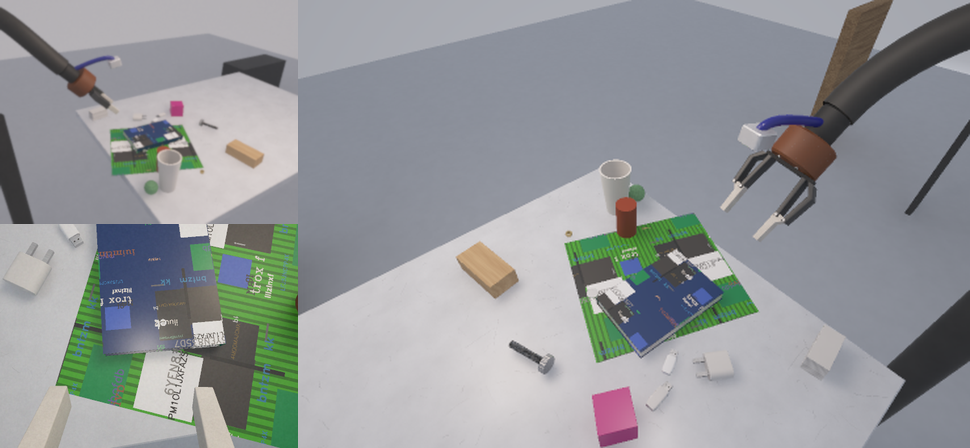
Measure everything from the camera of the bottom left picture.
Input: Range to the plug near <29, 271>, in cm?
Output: 27.9cm
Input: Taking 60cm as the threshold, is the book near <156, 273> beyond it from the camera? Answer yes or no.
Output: No
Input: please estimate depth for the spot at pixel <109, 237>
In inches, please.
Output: 11.3in
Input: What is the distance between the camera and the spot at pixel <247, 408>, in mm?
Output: 278mm
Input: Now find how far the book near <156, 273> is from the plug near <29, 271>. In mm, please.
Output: 141mm
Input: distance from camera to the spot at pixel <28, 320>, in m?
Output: 0.289m
